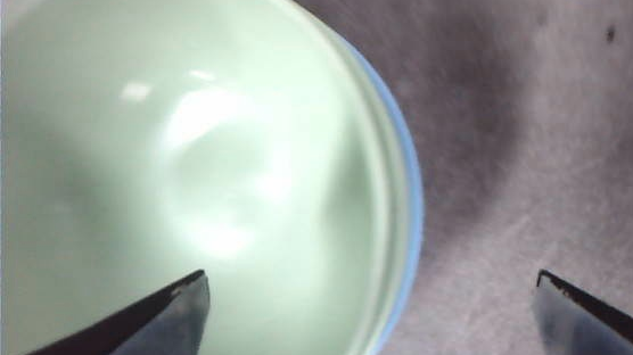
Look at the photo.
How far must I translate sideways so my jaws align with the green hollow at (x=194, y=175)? 0.072 m to the left
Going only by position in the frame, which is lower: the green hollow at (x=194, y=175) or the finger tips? the finger tips
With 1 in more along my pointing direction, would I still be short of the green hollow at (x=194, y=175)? yes
